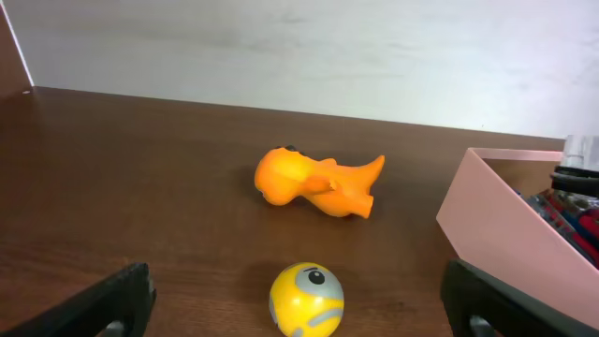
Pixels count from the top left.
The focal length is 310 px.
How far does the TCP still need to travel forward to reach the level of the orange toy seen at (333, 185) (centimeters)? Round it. about 21 centimeters
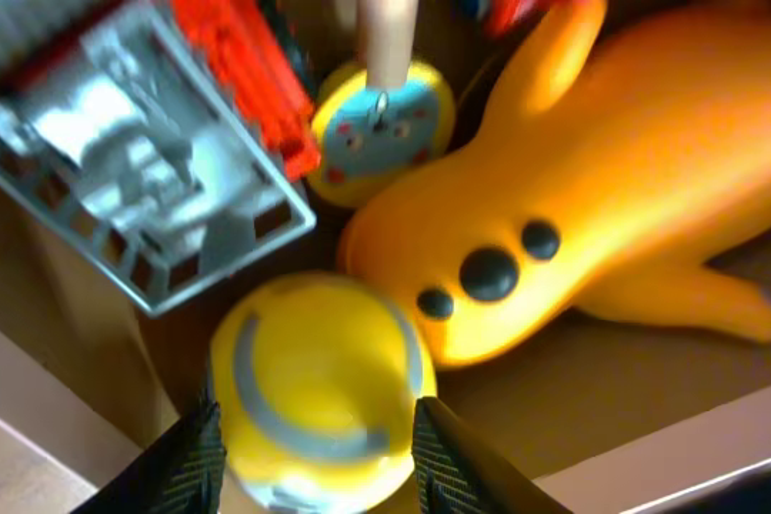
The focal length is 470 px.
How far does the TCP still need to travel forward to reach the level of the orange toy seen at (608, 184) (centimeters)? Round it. about 3 centimeters
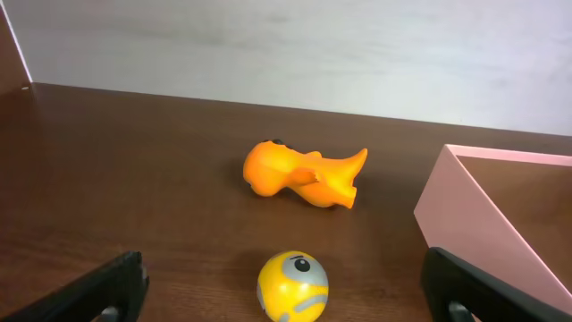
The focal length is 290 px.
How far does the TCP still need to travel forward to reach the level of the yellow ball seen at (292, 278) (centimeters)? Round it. about 9 centimeters
